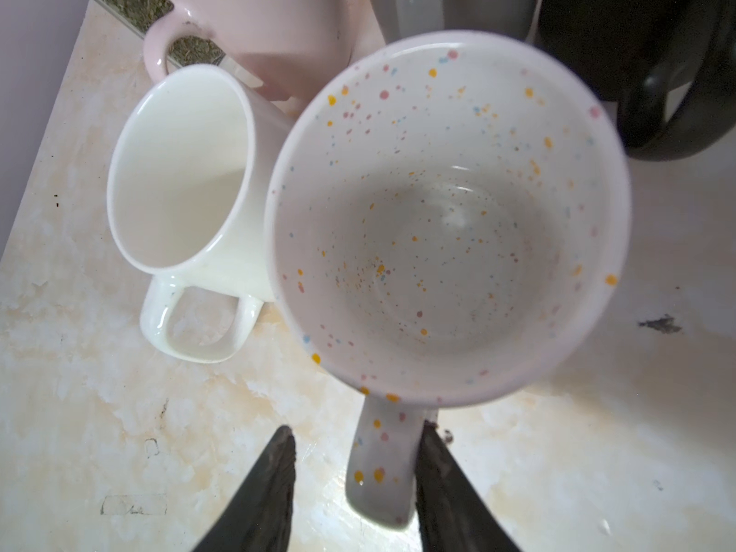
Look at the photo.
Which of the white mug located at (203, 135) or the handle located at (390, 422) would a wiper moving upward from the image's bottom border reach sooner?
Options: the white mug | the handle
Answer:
the handle
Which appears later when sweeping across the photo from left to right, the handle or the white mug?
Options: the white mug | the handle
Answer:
the handle
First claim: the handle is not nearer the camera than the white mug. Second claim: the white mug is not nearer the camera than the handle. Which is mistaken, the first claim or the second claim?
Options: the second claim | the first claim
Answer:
the first claim
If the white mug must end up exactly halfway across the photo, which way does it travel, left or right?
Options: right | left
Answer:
right
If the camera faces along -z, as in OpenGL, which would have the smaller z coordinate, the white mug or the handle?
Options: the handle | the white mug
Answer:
the white mug
